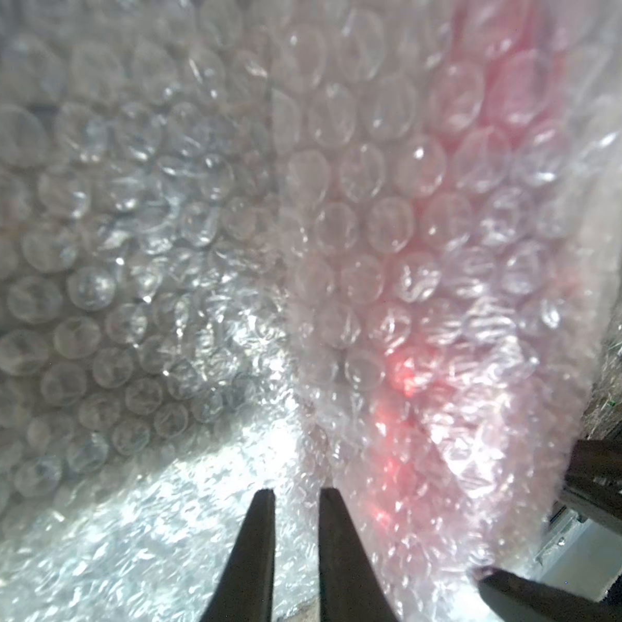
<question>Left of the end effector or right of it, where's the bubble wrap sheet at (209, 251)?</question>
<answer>left</answer>
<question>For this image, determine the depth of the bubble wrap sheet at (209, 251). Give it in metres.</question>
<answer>0.089</answer>
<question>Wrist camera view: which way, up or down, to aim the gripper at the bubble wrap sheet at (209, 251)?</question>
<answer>up</answer>
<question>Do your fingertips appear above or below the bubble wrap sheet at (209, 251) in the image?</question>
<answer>below</answer>
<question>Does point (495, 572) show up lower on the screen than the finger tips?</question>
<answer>yes</answer>
